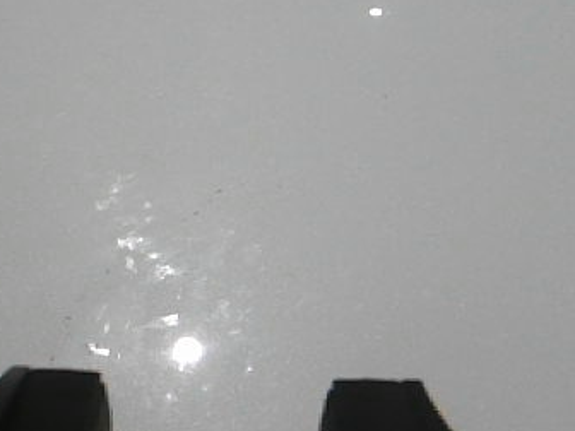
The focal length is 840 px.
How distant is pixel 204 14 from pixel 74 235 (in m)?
0.179

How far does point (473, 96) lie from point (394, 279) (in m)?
0.137

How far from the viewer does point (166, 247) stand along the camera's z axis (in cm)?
38.7

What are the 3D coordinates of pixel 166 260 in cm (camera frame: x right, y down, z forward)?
(-5.5, 2.1, 38.2)

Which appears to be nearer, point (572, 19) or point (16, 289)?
point (16, 289)

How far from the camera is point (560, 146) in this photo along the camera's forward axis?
449mm

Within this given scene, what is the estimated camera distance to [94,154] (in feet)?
1.384

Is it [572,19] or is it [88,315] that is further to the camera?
[572,19]

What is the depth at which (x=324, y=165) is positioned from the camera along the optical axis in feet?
1.407

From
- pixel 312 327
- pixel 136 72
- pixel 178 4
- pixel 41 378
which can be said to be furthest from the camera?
pixel 178 4

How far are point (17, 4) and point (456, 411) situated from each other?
34.3 centimetres

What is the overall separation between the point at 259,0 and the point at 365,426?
0.439m

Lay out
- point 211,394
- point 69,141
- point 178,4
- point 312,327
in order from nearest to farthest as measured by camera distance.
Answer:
point 211,394 < point 312,327 < point 69,141 < point 178,4

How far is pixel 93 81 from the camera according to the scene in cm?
45.8

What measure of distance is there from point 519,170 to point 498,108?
1.77 inches

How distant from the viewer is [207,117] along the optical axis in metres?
0.445

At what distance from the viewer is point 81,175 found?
412mm

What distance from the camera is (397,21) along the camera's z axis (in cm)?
50.9

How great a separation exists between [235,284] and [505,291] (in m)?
0.121

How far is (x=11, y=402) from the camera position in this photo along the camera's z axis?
4.04 inches

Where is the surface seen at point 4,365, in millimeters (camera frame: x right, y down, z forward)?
(-118, 62, 341)

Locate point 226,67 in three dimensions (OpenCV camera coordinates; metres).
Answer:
(-0.034, -0.083, 0.472)

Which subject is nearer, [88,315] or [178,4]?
[88,315]
